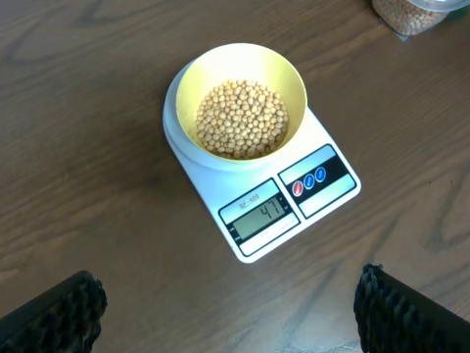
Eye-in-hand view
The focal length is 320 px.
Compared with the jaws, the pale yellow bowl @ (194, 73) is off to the left.
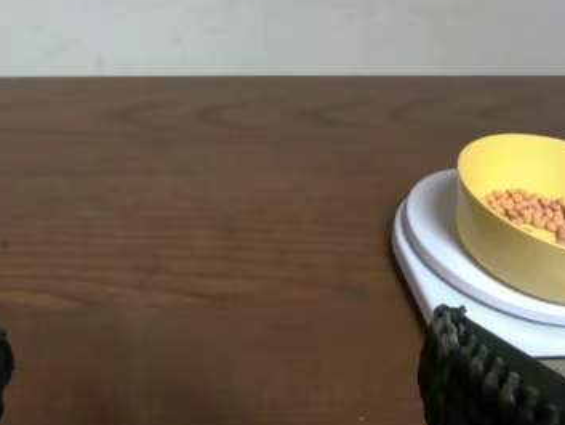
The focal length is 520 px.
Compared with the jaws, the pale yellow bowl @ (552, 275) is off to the right.
